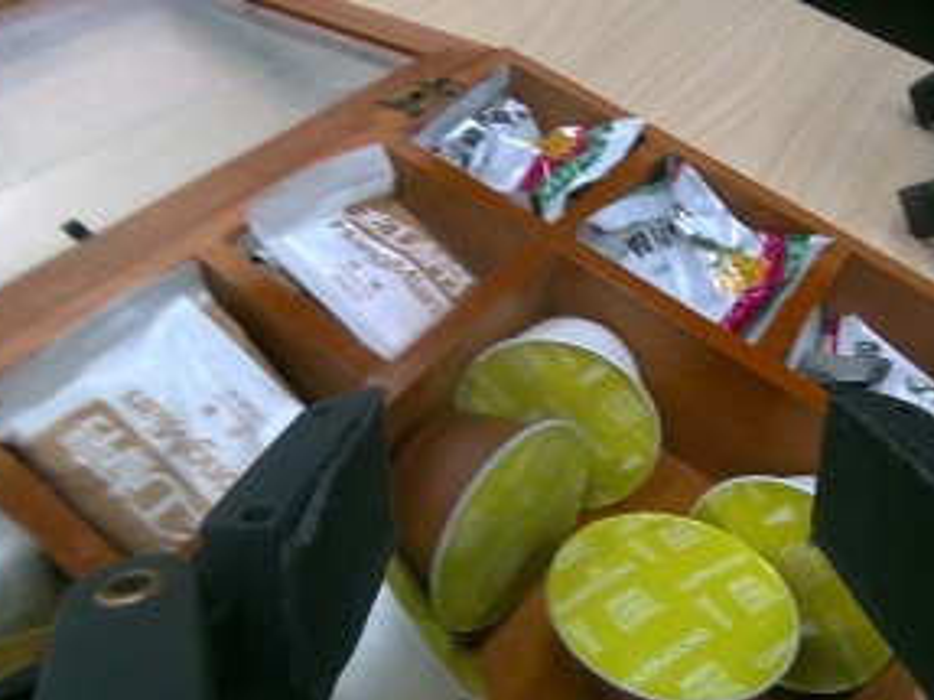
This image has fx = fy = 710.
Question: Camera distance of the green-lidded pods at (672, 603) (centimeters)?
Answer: Roughly 15.0 cm.

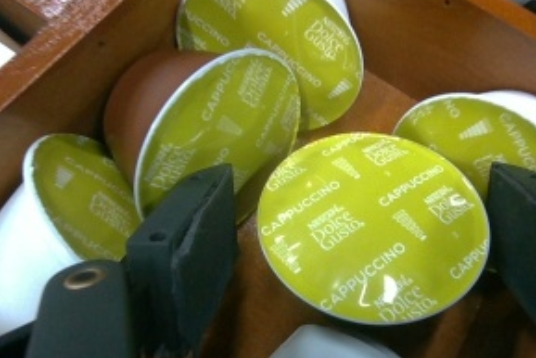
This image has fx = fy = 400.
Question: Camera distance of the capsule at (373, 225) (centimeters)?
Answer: Roughly 8.3 cm.

